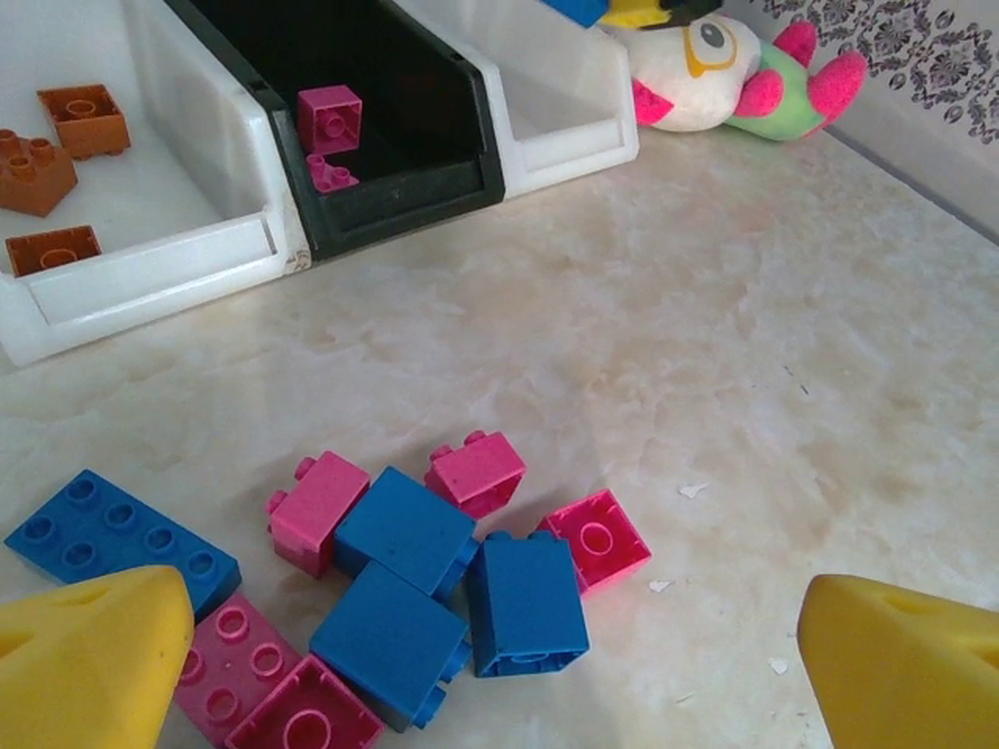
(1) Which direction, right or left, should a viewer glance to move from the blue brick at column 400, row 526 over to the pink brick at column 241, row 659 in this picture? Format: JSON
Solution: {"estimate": "left"}
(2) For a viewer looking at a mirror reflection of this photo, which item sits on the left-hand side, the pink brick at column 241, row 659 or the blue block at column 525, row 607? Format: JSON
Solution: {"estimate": "the blue block"}
